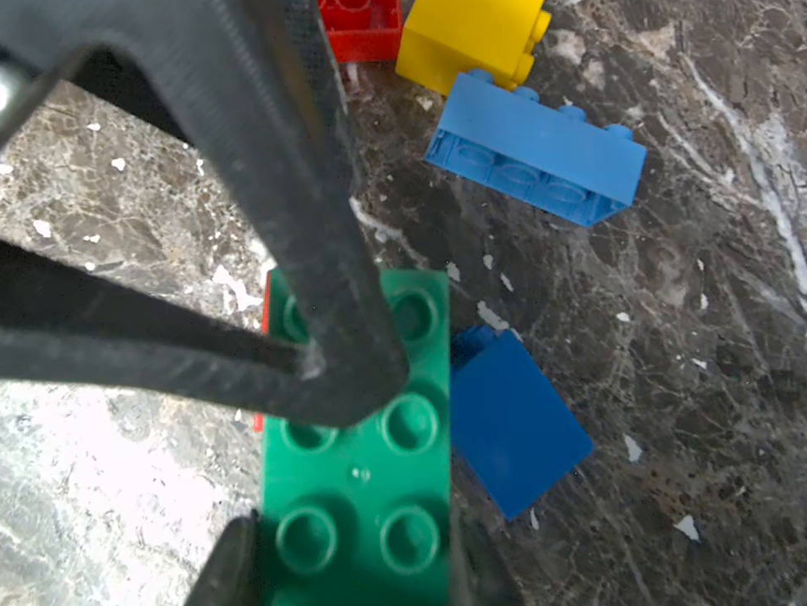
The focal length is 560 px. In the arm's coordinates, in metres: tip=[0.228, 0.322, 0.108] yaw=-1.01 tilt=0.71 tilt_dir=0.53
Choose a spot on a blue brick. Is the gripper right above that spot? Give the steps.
Blue brick: pixel (520, 145)
Where the gripper would land: (346, 544)
Gap right in the image ≈ 0.056 m
Gap up in the image ≈ 0.091 m
Image right, in the arm's axes = (cos(yaw), sin(yaw)) = (cos(-1.01), sin(-1.01)) = (0.532, -0.847)
Image up, in the arm's axes = (-sin(yaw), cos(yaw)) = (0.847, 0.532)
Move = gap right × image right + gap up × image up = 0.056 × (0.532, -0.847) + 0.091 × (0.847, 0.532) = (0.107, 0.001) m
Goal = tip + move = (0.228, 0.322) + (0.107, 0.001) = (0.335, 0.323) m
Length of the move = √(0.107² + 0.001²) = 0.107 m
Lined up (within 0.02 m)? 0.107 ≥ 0.02, so no
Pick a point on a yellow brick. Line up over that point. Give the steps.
Yellow brick: pixel (476, 24)
Where the gripper would land: (346, 544)
Gap right in the image ≈ 0.044 m
Gap up in the image ≈ 0.130 m
Image right, in the arm's axes = (cos(yaw), sin(yaw)) = (cos(-1.01), sin(-1.01)) = (0.532, -0.847)
Image up, in the arm's axes = (-sin(yaw), cos(yaw)) = (0.847, 0.532)
Move = gap right × image right + gap up × image up = 0.044 × (0.532, -0.847) + 0.130 × (0.847, 0.532) = (0.134, 0.032) m
Goal = tip + move = (0.228, 0.322) + (0.134, 0.032) = (0.362, 0.354) m
Length of the move = √(0.134² + 0.032²) = 0.138 m
Lined up before moving (within 0.02 m)? 0.138 ≥ 0.02, so no
